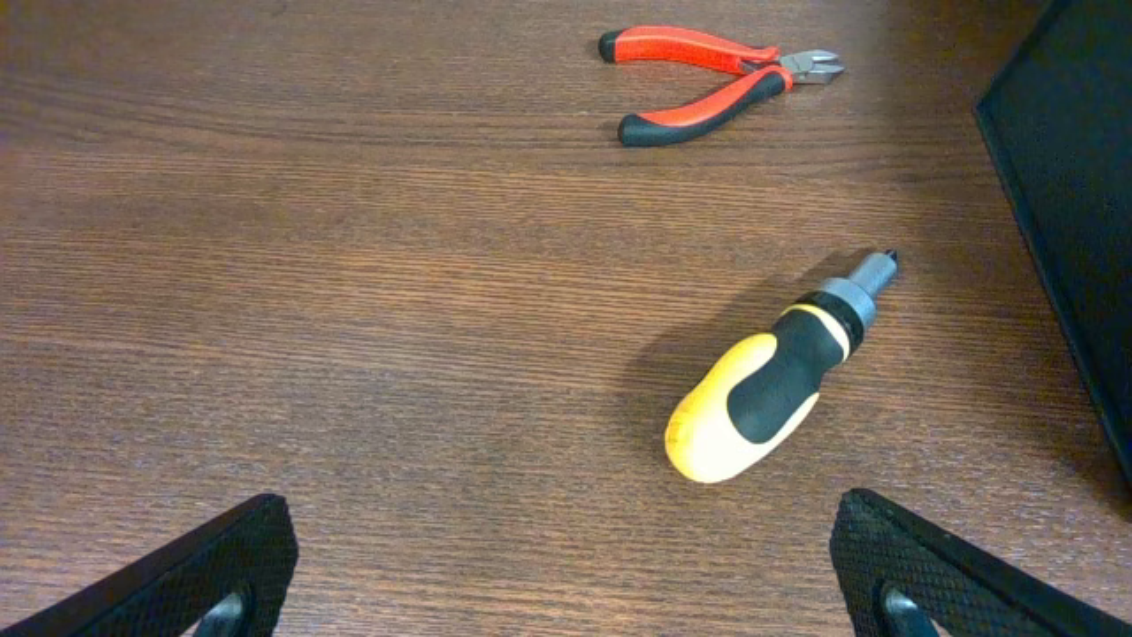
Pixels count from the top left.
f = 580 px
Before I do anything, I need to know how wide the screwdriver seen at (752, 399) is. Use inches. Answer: 0.9 inches
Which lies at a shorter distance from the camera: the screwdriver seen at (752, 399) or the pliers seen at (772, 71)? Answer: the screwdriver
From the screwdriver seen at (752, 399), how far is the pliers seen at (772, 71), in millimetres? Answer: 164 millimetres
